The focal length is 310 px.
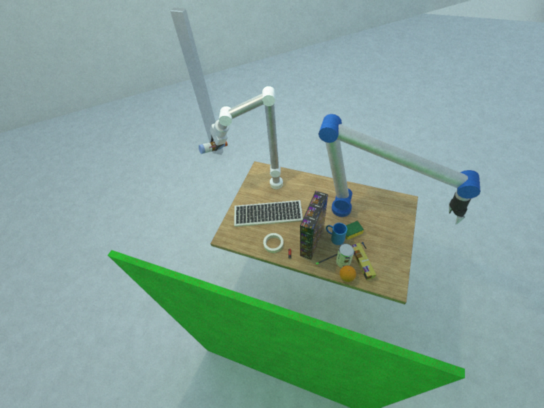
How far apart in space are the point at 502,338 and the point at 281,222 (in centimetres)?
153.9

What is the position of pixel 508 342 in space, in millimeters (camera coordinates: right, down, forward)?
(1417, 827, 1864)

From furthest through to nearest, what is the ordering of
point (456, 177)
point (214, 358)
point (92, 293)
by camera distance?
point (92, 293) → point (214, 358) → point (456, 177)

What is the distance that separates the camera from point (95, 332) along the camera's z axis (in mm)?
2062

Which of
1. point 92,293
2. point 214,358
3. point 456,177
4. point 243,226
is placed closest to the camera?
point 456,177

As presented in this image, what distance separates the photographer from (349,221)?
5.257 feet

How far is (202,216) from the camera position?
2.572m

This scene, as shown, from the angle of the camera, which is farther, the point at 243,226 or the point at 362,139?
the point at 243,226

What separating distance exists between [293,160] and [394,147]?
1692 mm

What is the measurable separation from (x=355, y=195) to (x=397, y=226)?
0.271 meters

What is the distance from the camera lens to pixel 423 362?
0.703m

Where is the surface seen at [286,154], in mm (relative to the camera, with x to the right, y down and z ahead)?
(138, -465, 2938)

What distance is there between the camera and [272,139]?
1485mm

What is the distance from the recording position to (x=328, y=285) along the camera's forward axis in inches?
84.53

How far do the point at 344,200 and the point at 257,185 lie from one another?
0.521 metres

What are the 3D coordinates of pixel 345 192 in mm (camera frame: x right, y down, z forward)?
(352, -57, 1500)

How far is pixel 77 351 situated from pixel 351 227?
189.9cm

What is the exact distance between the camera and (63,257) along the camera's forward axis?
242.8 centimetres

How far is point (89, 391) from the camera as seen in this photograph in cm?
185.8

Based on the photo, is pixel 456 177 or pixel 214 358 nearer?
pixel 456 177

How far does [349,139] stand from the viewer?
123.2 centimetres

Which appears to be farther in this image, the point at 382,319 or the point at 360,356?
the point at 382,319

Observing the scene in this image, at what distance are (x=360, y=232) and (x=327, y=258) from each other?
212 millimetres
